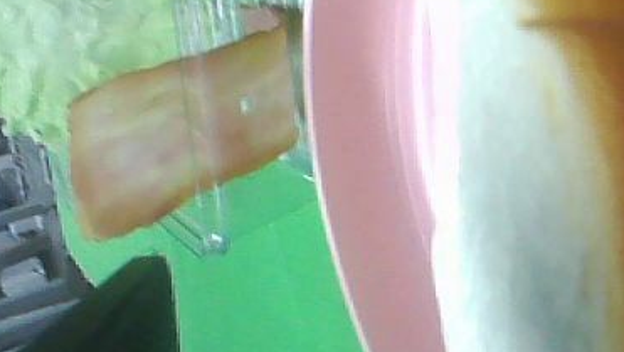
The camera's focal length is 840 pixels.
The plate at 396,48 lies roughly 11 centimeters from the fingertips.
